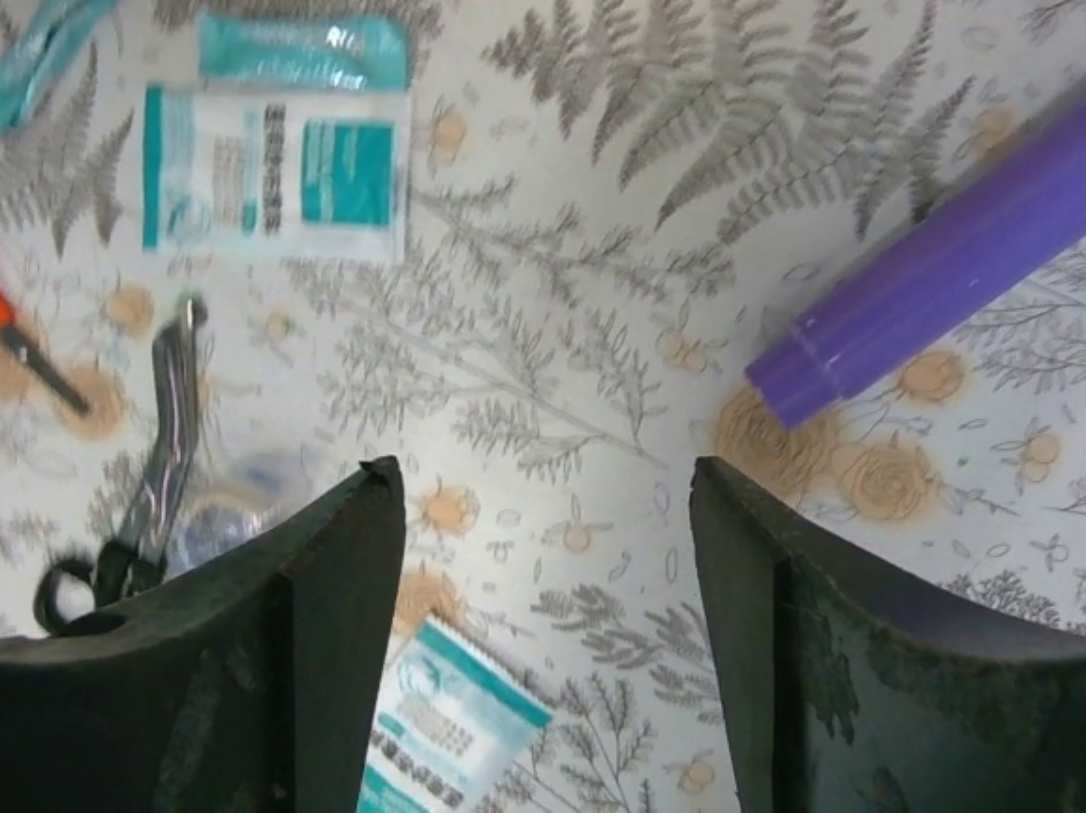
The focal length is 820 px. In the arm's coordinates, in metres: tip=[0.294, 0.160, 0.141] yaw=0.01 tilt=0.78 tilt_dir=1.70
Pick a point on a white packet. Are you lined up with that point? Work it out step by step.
White packet: at (275, 164)
Going straight down, the gripper lands at: (595, 386)
Gap right in the image ~ -0.112 m
Gap up in the image ~ 0.078 m
Image right, in the arm's axes = (cos(yaw), sin(yaw)) = (cos(0.01), sin(0.01)) = (1.000, 0.010)
Image up, in the arm's axes = (-sin(yaw), cos(yaw)) = (-0.010, 1.000)
Move = gap right * image right + gap up * image up = -0.112 * (1.000, 0.010) + 0.078 * (-0.010, 1.000) = (-0.113, 0.077) m
Target = tip + move = (0.294, 0.160) + (-0.113, 0.077) = (0.181, 0.237) m
Distance to move = sqrt((-0.113)**2 + 0.077**2) = 0.137 m
Lined up (within 0.02 m)? 0.137 >= 0.02, so no
